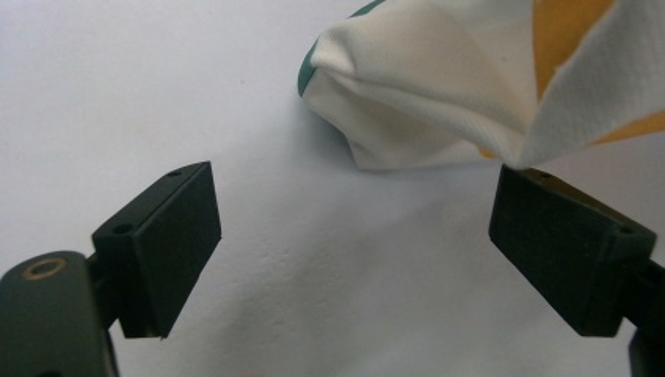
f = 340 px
1. Work out how far point (262,22) is from the camera's viewpoint.
~212 millimeters
2. how much further is point (22,25) than point (446,106) from the cam
~116 millimeters
3. how much further is point (184,120) than point (225,362) from the cam
~52 millimeters
4. How far away from the viewer does point (543,193) sit?
~82 millimeters
5. the camera and point (632,159) less than 70 millimeters apart?
Nope
6. Measure how far point (22,25) and point (446,106) are from each other.
~263 millimeters
